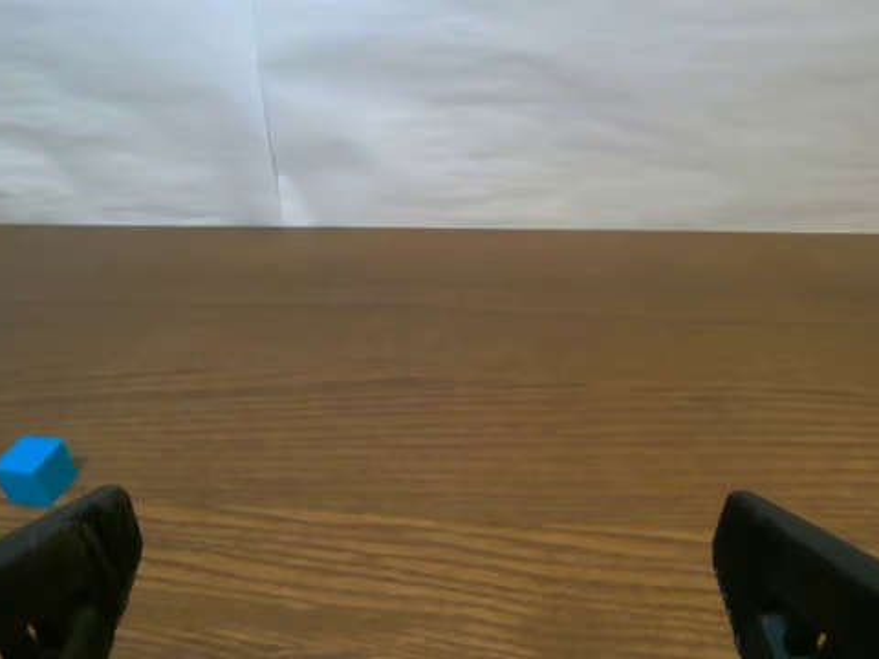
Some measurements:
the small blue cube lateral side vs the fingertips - Left
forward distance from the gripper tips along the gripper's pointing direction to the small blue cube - 169 mm
